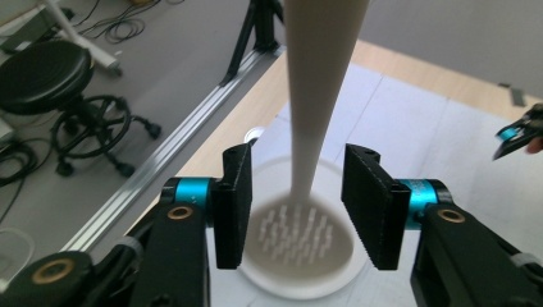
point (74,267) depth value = 5.3 centimeters
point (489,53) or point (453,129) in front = point (453,129)
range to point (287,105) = 52.8 centimeters
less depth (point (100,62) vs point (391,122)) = point (391,122)
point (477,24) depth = 164.5 centimeters
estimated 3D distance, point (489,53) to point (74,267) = 200.8 centimeters
